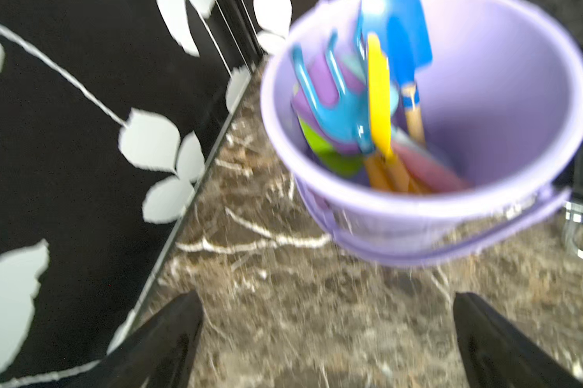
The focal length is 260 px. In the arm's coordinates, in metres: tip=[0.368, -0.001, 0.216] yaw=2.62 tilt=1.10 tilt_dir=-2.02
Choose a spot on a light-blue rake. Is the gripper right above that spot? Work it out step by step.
Light-blue rake: pixel (341, 118)
Where the gripper would land: (354, 336)
Gap right in the image ≈ 0.006 m (measured parallel to the ground, though from here the point appears left of the landing spot)
Gap up in the image ≈ 0.149 m
Image right, in the arm's axes = (cos(yaw), sin(yaw)) = (cos(2.62), sin(2.62)) = (-0.867, 0.498)
Image up, in the arm's axes = (-sin(yaw), cos(yaw)) = (-0.498, -0.867)
Move = gap right * image right + gap up * image up = 0.006 * (-0.867, 0.498) + 0.149 * (-0.498, -0.867) = (-0.079, -0.126) m
Target = tip + move = (0.368, -0.001) + (-0.079, -0.126) = (0.289, -0.127) m
Length of the move = sqrt((-0.079)^2 + (-0.126)^2) = 0.149 m
Lined up (within 0.02 m)? 0.149 >= 0.02, so no
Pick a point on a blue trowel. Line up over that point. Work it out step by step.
Blue trowel: pixel (395, 23)
Where the gripper would land: (354, 336)
Gap right in the image ≈ 0.062 m
Gap up in the image ≈ 0.220 m
Image right, in the arm's axes = (cos(yaw), sin(yaw)) = (cos(2.62), sin(2.62)) = (-0.867, 0.498)
Image up, in the arm's axes = (-sin(yaw), cos(yaw)) = (-0.498, -0.867)
Move = gap right * image right + gap up * image up = 0.062 * (-0.867, 0.498) + 0.220 * (-0.498, -0.867) = (-0.163, -0.160) m
Target = tip + move = (0.368, -0.001) + (-0.163, -0.160) = (0.205, -0.161) m
Length of the move = sqrt((-0.163)^2 + (-0.160)^2) = 0.228 m
Already lined up (within 0.02 m)? 0.228 >= 0.02, so no
